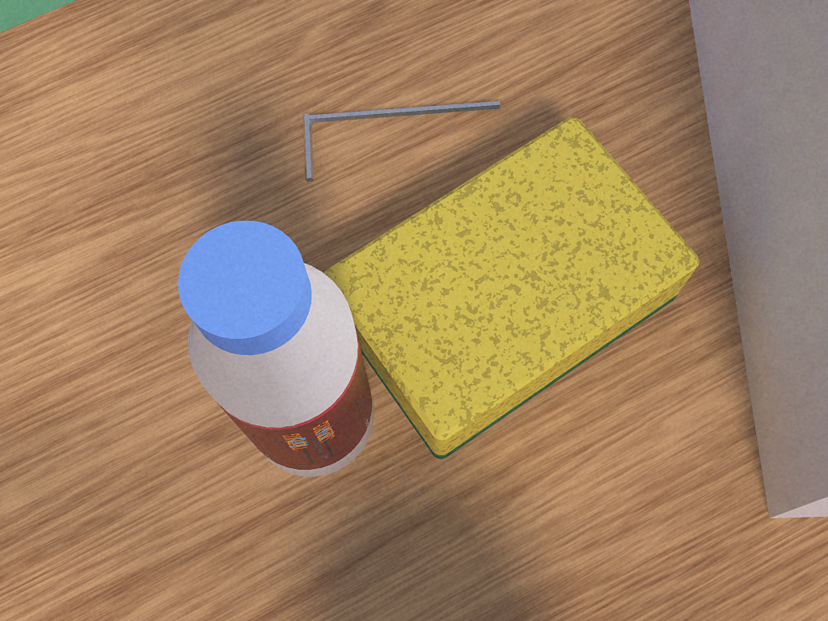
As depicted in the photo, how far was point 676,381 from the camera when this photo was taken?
35.4 centimetres

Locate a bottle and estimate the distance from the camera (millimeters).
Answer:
(276, 348), 228 millimeters

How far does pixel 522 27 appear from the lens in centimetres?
40.9

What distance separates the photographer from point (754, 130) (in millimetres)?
338

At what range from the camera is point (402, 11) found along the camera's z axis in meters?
0.413

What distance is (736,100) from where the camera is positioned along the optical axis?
35.6 centimetres

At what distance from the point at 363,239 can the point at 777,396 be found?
16.6cm

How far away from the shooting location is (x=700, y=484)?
0.341m

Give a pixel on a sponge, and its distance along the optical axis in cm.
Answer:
(509, 284), 32.9 cm

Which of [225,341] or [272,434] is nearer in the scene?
[225,341]

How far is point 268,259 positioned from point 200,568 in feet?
0.521

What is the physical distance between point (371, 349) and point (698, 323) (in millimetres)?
130

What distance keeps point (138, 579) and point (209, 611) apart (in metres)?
0.028

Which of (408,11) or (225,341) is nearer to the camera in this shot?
(225,341)

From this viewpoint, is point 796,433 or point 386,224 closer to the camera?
point 796,433

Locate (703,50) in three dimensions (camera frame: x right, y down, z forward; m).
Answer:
(0.122, -0.109, 0.393)

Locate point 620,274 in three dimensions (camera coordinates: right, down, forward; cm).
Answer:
(7.3, -1.3, 32.9)

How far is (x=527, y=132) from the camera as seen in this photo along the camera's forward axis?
1.284ft

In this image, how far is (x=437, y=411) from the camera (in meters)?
0.314
